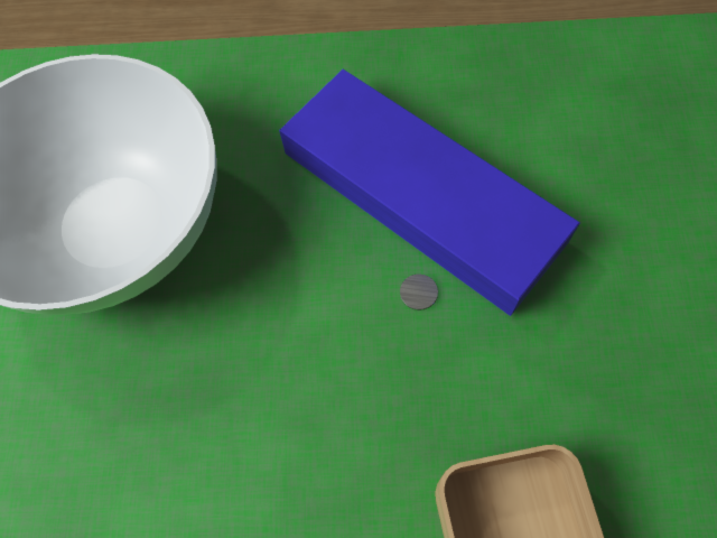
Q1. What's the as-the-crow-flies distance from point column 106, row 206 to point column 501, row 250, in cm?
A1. Approx. 24.8 cm.

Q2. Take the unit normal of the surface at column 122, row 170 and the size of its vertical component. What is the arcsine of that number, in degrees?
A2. Approx. 77°.

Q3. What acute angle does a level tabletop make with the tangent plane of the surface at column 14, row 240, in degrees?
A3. Approx. 46°.

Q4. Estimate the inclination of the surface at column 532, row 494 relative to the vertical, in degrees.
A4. Approx. 90°.

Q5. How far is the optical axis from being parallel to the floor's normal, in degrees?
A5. Approx. 23°.

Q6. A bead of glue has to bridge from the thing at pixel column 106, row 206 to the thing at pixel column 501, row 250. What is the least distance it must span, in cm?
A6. Approx. 4.6 cm.

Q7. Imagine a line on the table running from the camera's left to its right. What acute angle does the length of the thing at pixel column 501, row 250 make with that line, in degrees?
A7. Approx. 40°.

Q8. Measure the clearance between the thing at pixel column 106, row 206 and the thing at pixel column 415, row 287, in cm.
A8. Approx. 11.9 cm.

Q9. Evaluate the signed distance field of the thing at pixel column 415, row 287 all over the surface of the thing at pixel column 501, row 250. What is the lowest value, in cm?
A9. Approx. 1.0 cm.

